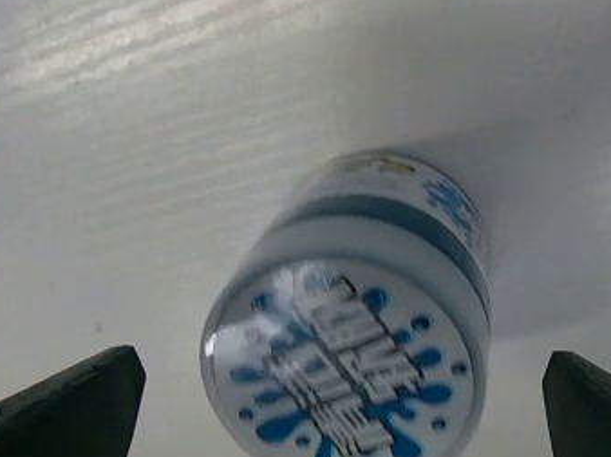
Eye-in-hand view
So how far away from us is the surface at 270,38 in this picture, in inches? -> 7.8 in from the camera.
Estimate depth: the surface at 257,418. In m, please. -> About 0.160 m.
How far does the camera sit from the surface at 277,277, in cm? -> The camera is 14.6 cm from the surface at 277,277.
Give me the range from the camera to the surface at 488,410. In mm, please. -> I'd estimate 227 mm.
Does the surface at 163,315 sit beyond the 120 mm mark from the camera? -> yes
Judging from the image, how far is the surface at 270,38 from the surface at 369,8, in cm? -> 2.9 cm
